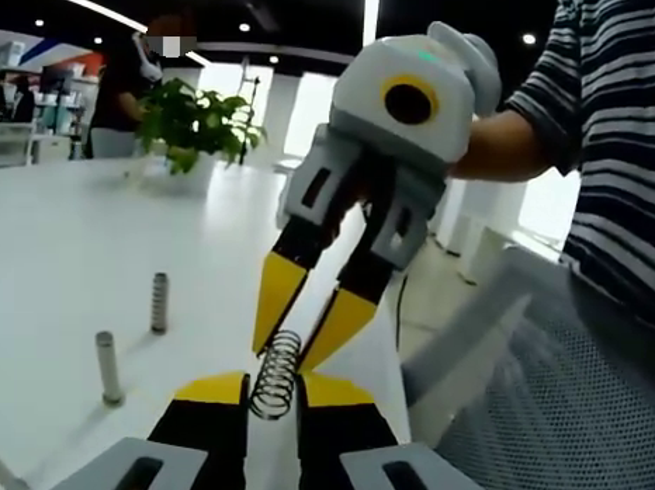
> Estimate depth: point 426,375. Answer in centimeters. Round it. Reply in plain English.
The distance between the lens and point 426,375 is 27cm.
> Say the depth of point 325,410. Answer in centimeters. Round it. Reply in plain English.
In camera coordinates, point 325,410 has a depth of 8cm.
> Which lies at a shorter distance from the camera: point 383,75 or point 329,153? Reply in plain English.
Of point 329,153 and point 383,75, the one nearer the lens is point 383,75.
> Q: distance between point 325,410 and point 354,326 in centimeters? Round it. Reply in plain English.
The Euclidean distance from point 325,410 to point 354,326 measures 6cm.
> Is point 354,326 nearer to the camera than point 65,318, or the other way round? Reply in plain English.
Of point 65,318 and point 354,326, the shallower in depth is point 354,326.
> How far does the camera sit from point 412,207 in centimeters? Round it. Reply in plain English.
From the lens, point 412,207 is about 16cm away.
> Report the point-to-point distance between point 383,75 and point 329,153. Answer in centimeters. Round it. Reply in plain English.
The real-world distance between point 383,75 and point 329,153 is approximately 5cm.
